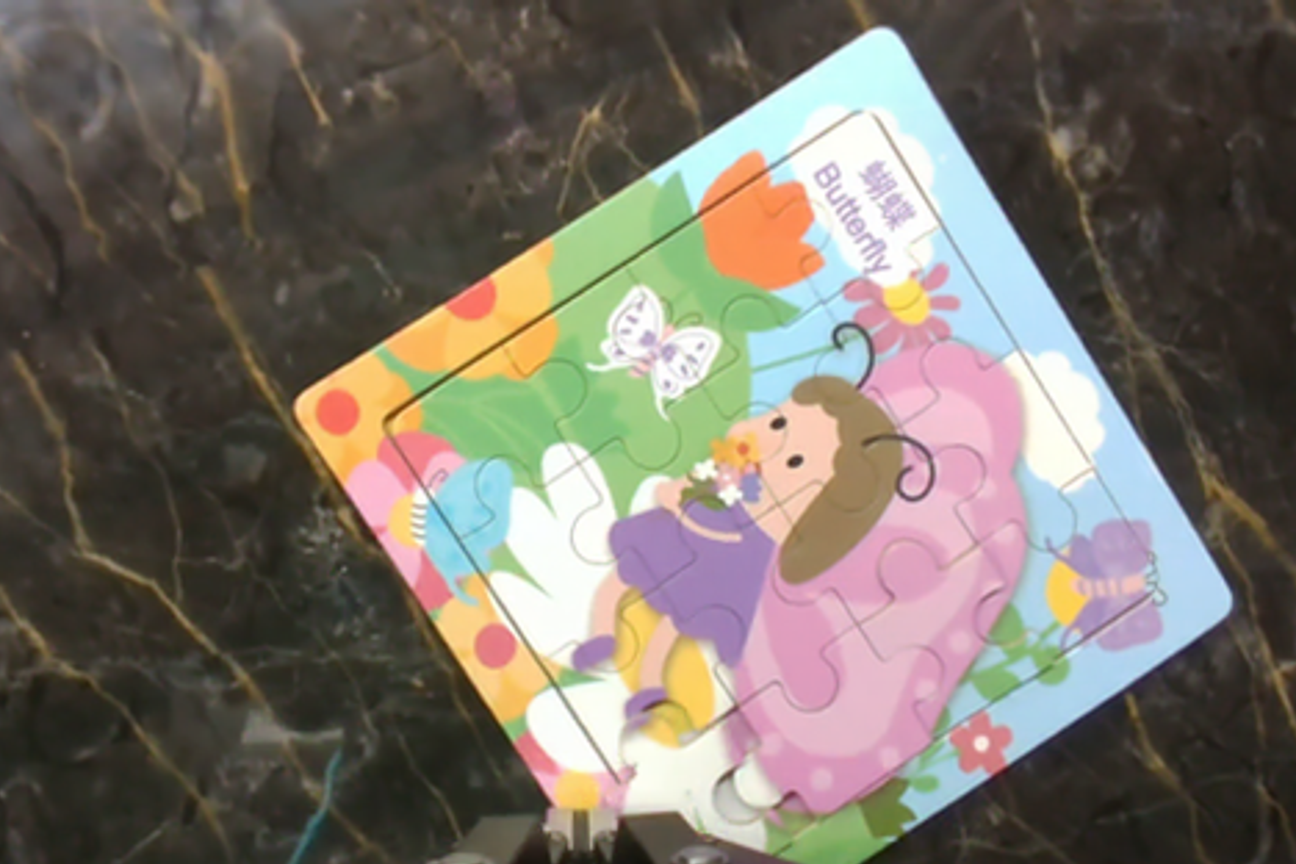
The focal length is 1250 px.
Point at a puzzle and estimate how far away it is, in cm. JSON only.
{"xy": [740, 461], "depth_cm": 26.3}
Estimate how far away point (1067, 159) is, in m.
0.270
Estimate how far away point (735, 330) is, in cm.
26.2
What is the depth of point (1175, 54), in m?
0.272
